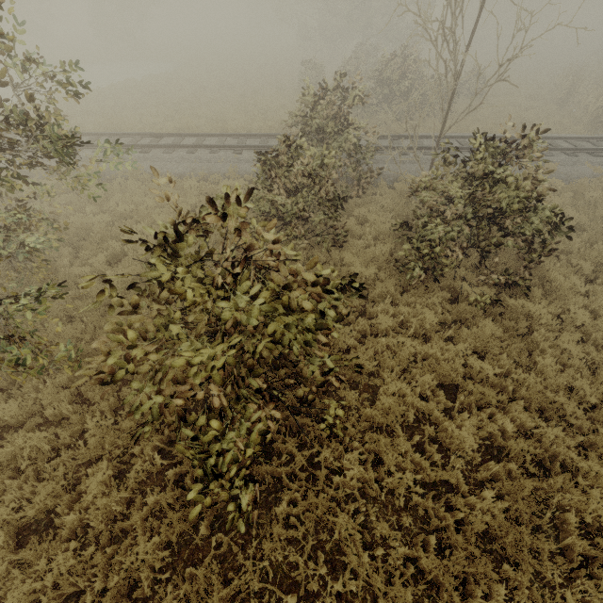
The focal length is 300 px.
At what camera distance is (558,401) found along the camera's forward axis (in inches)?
209

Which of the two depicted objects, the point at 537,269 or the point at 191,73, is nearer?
the point at 537,269

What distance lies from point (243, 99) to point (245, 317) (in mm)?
23276

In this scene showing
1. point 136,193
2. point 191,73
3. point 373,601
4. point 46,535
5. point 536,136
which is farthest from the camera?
point 191,73

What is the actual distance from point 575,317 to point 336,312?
6.17m

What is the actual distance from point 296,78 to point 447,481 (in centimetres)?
3092

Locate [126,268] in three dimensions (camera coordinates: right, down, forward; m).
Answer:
(-4.62, -0.86, 7.97)

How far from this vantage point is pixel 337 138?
30.9 feet

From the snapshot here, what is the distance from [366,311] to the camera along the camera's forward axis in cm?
711

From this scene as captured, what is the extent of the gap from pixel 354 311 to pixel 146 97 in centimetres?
2431

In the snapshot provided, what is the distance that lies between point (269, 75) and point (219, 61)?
1242cm

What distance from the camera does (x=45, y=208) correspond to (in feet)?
33.6

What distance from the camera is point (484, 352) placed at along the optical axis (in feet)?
21.4

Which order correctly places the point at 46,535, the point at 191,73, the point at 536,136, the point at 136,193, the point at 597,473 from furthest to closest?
1. the point at 191,73
2. the point at 136,193
3. the point at 536,136
4. the point at 597,473
5. the point at 46,535

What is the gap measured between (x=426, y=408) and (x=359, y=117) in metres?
17.4

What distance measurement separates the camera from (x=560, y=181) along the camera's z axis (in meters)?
11.2

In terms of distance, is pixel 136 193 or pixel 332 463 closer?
pixel 332 463

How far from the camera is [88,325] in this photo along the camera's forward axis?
651cm

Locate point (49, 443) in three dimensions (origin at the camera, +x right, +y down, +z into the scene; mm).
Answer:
(-4124, 2320, 4934)

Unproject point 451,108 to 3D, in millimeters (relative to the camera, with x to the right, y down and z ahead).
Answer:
(9135, -11713, 18328)

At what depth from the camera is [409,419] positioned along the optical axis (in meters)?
5.29

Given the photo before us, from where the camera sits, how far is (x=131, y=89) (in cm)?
2230
